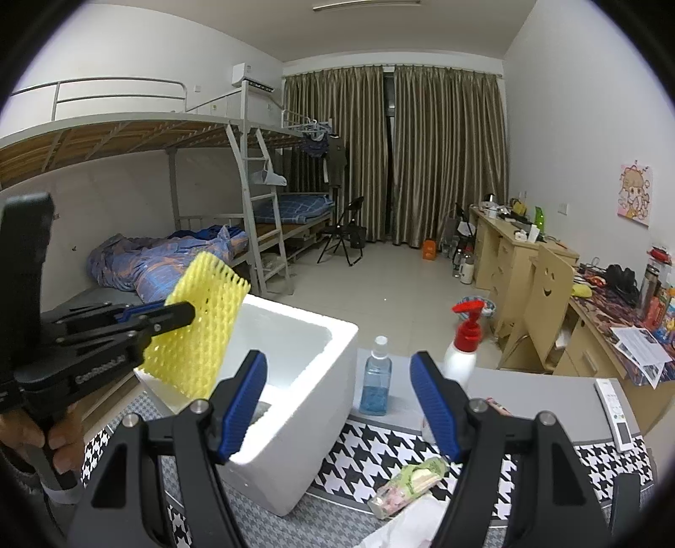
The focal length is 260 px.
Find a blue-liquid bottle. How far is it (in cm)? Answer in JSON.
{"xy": [376, 380], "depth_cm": 31.3}
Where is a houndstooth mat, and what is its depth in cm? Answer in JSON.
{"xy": [380, 455], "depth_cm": 27.6}
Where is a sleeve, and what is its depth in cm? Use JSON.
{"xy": [198, 337], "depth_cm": 17.7}
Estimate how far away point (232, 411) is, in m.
0.08
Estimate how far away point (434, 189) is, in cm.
328.1
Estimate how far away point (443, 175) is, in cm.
312.8
